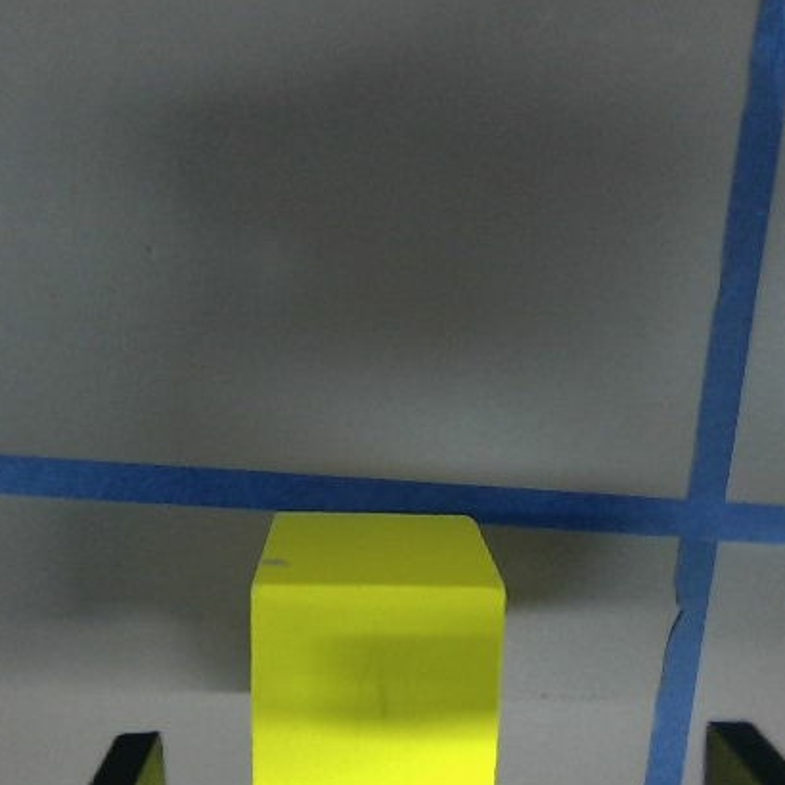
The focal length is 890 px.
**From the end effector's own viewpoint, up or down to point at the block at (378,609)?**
up

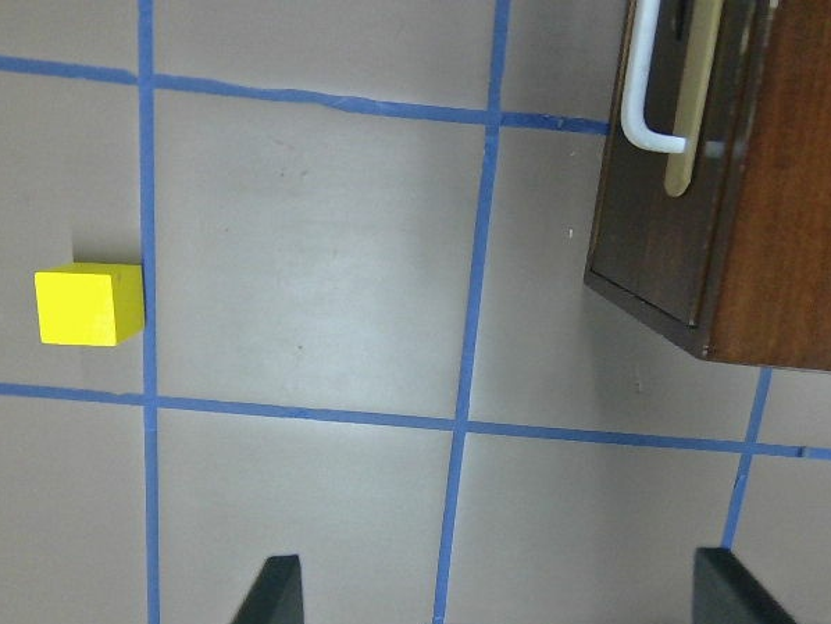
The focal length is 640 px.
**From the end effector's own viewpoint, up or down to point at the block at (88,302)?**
up

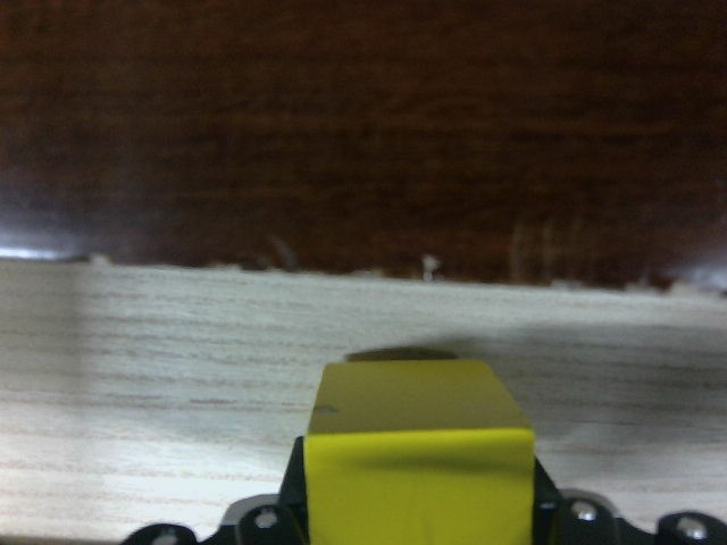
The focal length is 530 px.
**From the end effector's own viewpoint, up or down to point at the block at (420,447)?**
up

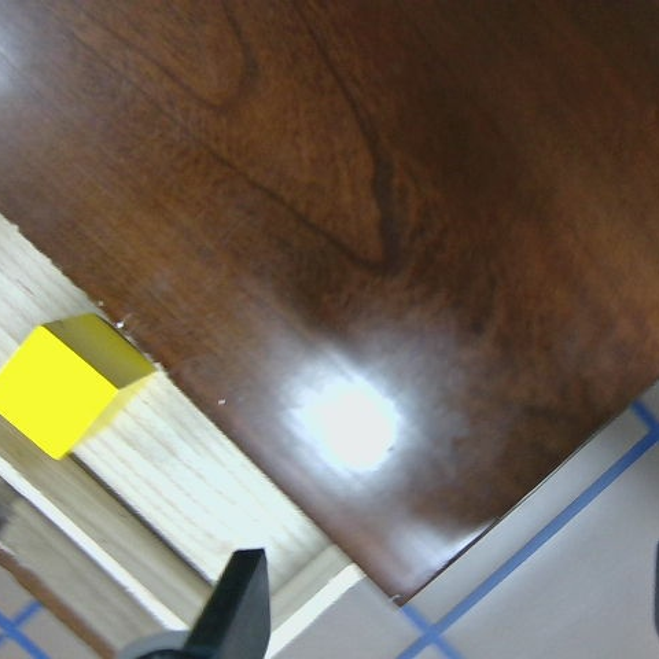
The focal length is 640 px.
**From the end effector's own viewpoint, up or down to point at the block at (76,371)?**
up

